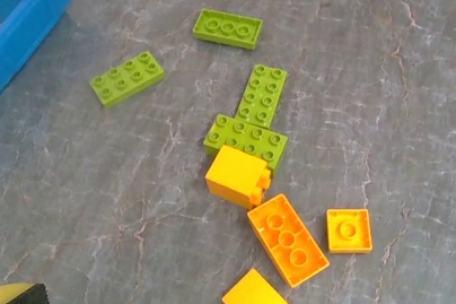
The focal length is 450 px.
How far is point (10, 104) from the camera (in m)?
0.416
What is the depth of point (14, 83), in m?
0.428
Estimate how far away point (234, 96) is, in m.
0.414
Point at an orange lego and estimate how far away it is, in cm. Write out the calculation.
Location: (299, 259)
Edges: (263, 203), (309, 276)
Size in pixels = √((309 - 263)² + (276 - 203)²) = 86 px
True size ≈ 6.3 cm
Depth = focal length · true size / size in pixels = 450 · 6.3 / 86 = 33.0 cm
